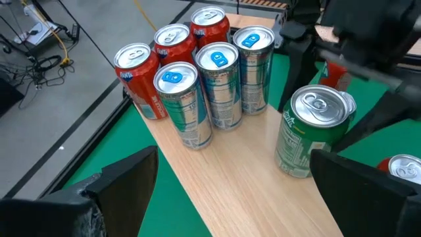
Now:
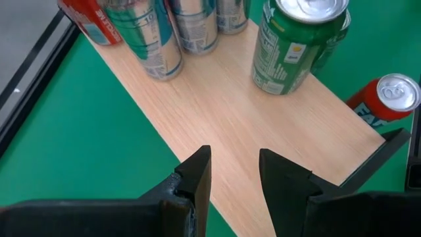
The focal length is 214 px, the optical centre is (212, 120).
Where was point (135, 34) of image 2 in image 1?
[179, 116]
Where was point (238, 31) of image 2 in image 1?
[258, 113]
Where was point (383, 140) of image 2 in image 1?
hidden
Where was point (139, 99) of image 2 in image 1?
[174, 163]
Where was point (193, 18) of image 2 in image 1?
[223, 104]
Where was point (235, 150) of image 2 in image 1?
[255, 216]
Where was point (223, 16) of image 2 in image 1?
[247, 103]
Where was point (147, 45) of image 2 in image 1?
[187, 124]
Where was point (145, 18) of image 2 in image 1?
[189, 106]
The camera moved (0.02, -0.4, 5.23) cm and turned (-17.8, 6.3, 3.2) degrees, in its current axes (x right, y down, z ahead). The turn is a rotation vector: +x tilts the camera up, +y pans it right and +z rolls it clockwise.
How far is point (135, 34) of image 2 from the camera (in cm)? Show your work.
In image 1: (179, 116)
Lens distortion: small
Corrected for the turn = (179, 116) rotated by (17.8, -6.3, -3.2) degrees = (149, 49)
Disparity in y = 49 - 34 = 15 px
Pixels from centre = 49 - 120 = -71 px
Depth = (focal length × move down - pixels from centre × move ahead) / disparity = (214 × (-0.4) - (-71) × 5.23) / 15 = (-85.6 - (-371.33)) / 15 = 285.73 / 15 = 19.0 cm
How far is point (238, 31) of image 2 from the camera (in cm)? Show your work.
In image 1: (258, 113)
Lens distortion: small
Corrected for the turn = (258, 113) rotated by (17.8, -6.3, -3.2) degrees = (233, 42)
Disparity in y = 42 - 31 = 11 px
Pixels from centre = 42 - 120 = -78 px
Depth = (focal length × move down - pixels from centre × move ahead) / disparity = (214 × (-0.4) - (-78) × 5.23) / 11 = (-85.6 - (-407.94)) / 11 = 322.34 / 11 = 29.3 cm
